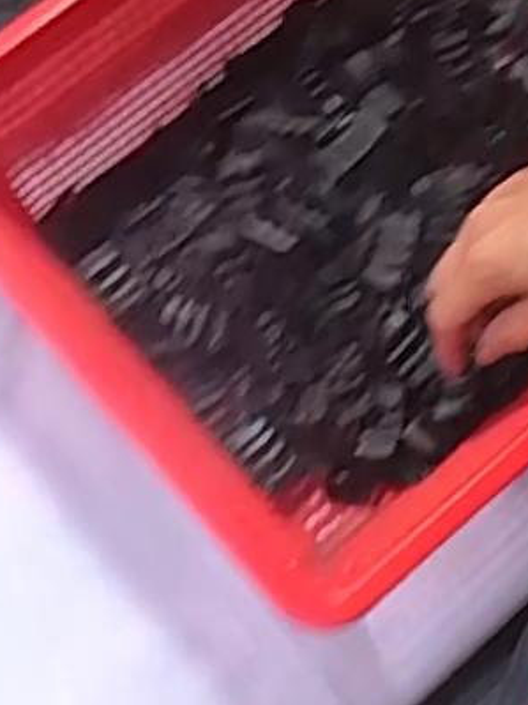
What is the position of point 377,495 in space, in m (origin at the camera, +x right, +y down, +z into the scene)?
(0.060, 0.076, 0.563)

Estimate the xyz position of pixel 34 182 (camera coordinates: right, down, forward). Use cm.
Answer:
(-12.5, -9.3, 60.9)

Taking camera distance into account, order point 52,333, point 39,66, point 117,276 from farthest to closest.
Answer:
point 117,276 → point 39,66 → point 52,333

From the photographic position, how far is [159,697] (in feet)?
1.816

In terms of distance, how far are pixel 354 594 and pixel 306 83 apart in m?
0.309

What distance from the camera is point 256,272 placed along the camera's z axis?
586 millimetres

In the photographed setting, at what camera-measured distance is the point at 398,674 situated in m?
0.549

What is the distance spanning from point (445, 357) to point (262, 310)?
0.381ft

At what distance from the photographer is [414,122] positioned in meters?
0.618

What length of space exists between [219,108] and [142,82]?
0.045 meters

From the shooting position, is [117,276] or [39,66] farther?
[117,276]

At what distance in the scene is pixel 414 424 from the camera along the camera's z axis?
0.564 metres

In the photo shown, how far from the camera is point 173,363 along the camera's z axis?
581mm

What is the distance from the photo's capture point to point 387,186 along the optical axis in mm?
608

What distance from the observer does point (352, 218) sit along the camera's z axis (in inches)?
23.62

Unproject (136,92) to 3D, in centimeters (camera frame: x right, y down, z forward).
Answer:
(-7.0, -14.4, 61.6)

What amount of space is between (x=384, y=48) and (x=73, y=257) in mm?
215

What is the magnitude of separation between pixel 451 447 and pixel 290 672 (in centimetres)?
14.3

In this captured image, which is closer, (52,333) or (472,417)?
(52,333)

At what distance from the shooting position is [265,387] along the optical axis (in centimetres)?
57.9

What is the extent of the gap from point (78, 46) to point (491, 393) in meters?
0.272

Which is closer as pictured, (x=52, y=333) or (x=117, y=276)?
(x=52, y=333)

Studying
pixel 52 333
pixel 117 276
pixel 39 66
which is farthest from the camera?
pixel 117 276
